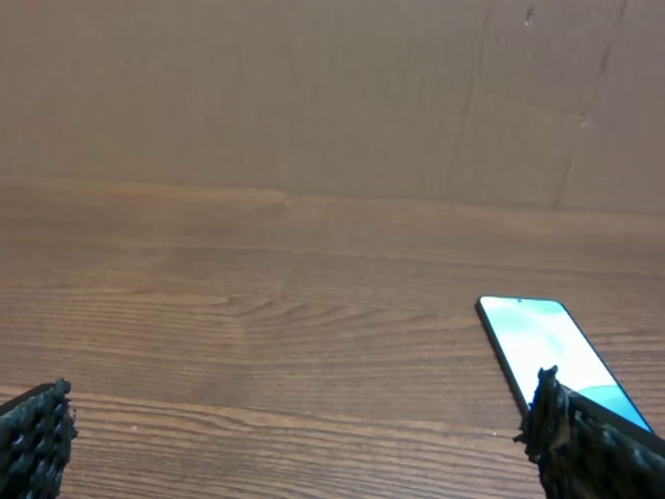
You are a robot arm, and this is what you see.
Q1. If the gripper were to line up with the phone, would it shift left or right?
A1. right

Q2. Determine if the end effector, advanced 10 centimeters along its pointing direction, would still be short of the phone.
A2. yes

